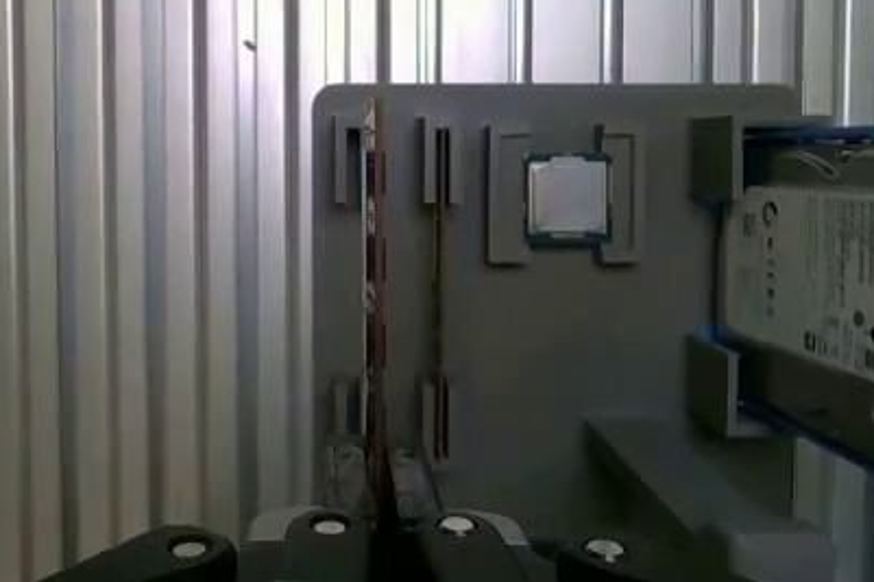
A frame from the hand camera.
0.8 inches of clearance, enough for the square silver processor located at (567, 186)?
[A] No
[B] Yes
[A] No
